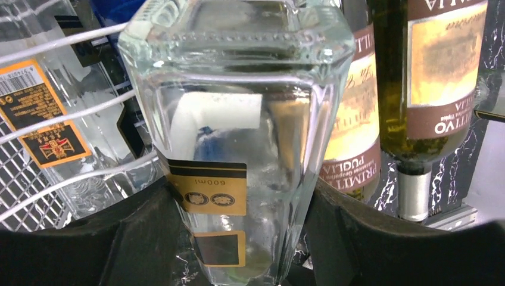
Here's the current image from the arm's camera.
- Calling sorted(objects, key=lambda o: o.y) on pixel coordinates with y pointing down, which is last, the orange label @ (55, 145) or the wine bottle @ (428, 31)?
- The orange label.
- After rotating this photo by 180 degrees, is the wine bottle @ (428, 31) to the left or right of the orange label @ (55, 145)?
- Left.
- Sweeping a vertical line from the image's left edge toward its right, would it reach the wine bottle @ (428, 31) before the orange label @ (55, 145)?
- No.
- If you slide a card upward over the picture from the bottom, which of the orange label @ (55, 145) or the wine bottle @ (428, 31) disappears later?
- The wine bottle.
